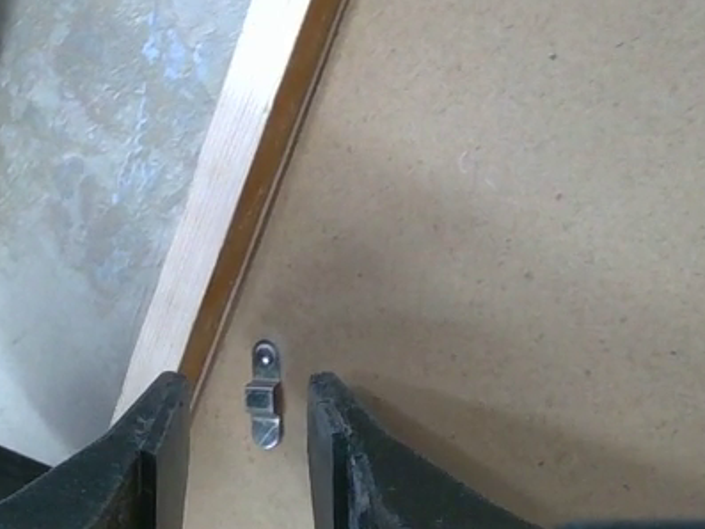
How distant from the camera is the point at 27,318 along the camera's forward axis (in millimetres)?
235

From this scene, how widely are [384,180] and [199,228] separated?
4.2 centimetres

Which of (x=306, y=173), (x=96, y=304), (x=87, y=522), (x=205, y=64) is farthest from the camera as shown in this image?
(x=96, y=304)

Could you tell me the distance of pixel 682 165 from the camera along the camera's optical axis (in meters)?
0.118

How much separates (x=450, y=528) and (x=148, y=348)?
11.1cm

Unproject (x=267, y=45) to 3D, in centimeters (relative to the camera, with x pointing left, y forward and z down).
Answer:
(1.7, 15.2, -4.3)

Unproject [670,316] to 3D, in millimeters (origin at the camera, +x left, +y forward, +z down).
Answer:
(-46, 119, 8)

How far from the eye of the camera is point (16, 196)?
0.780 feet

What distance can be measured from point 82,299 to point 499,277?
13.3cm

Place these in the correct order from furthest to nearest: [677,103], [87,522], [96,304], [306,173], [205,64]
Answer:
[96,304], [205,64], [306,173], [677,103], [87,522]

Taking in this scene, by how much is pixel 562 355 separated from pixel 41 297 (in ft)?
0.542

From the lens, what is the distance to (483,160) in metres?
0.135

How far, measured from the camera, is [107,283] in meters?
0.211

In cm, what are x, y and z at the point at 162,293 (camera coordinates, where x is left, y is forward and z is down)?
(4.3, 16.9, 0.7)

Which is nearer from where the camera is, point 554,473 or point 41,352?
point 554,473

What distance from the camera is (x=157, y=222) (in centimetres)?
19.9

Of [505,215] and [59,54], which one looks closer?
[505,215]

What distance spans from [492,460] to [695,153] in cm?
5.8

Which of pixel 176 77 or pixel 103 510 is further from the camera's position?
pixel 176 77

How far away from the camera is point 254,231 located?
0.162 m

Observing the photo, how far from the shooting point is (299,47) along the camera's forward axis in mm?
149

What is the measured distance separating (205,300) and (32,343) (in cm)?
10.0

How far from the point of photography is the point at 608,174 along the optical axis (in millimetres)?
124
